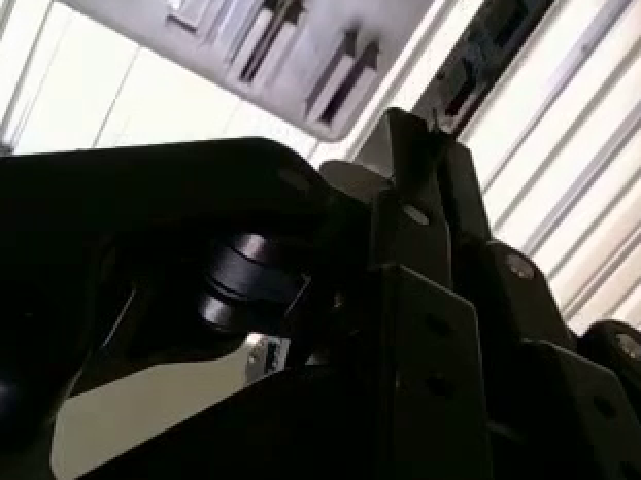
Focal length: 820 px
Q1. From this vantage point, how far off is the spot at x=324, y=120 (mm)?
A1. 332 mm

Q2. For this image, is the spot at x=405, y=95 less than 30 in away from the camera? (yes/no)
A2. yes

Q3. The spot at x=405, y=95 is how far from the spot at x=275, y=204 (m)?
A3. 0.258 m

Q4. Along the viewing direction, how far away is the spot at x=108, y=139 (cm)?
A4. 37.3 cm

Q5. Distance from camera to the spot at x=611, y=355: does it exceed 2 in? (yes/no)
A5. yes

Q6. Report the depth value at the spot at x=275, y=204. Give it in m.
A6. 0.101 m

